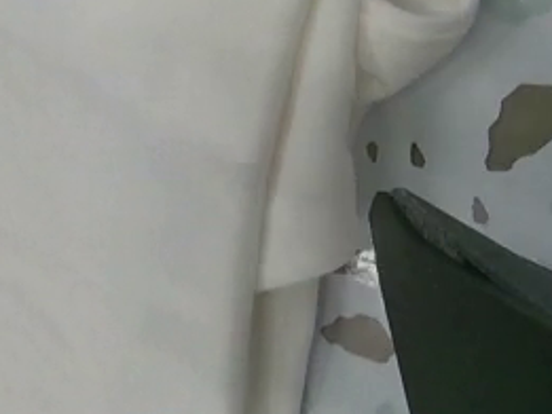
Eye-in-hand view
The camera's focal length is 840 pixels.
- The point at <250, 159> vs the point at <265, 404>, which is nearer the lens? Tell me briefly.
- The nearer one is the point at <250, 159>.
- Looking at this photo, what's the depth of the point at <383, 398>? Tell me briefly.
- 8.8 inches.
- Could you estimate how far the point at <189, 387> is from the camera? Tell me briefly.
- Approximately 9.3 inches.
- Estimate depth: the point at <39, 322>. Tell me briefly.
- I'd say 10.4 inches.
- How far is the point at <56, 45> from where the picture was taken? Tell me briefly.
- It's roughly 9.6 inches from the lens.
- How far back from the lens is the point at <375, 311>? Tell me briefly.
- 8.7 inches.
